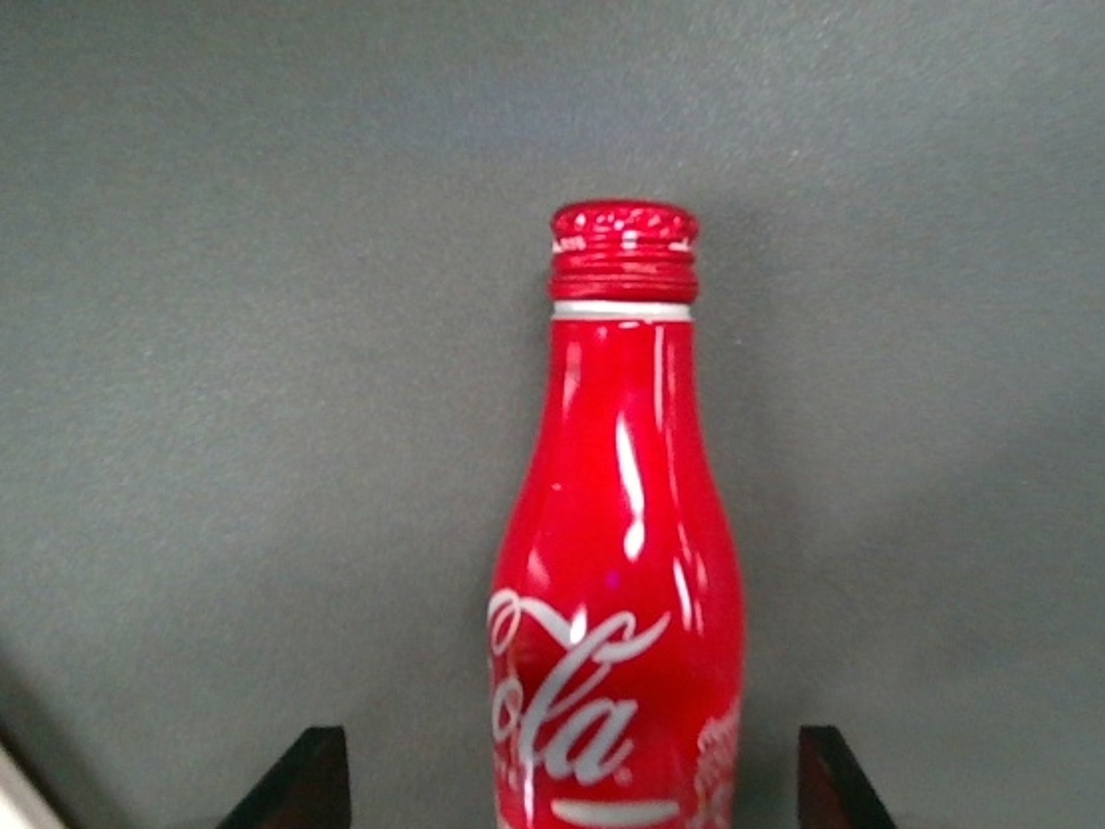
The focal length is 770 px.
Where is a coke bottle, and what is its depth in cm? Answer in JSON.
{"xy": [615, 605], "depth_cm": 12.6}
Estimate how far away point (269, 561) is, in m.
0.18
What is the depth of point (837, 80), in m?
0.16
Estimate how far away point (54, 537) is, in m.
0.18
